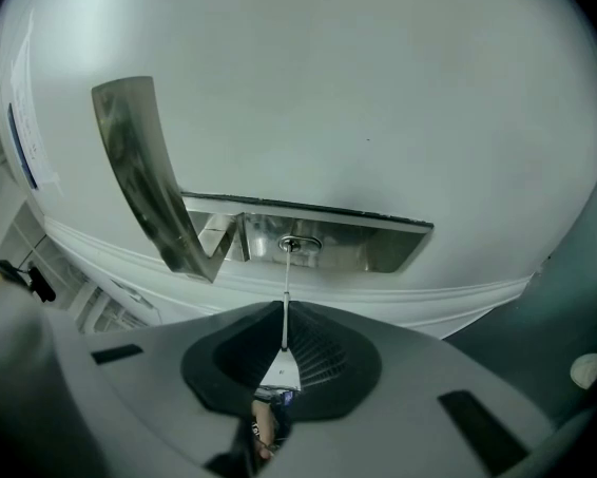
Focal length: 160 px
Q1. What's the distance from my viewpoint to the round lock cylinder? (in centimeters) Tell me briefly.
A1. The round lock cylinder sits about 14.3 centimetres away.

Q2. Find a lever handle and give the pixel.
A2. (147, 188)

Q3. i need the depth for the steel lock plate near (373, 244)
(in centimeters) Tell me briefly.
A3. 14.1 centimetres, roughly.

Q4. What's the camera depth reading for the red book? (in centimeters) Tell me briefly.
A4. No red book in view, so I can't say.

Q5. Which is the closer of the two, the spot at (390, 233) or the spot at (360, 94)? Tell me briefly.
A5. Should be the spot at (360, 94).

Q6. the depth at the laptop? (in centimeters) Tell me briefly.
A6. There isn't a laptop in this view.

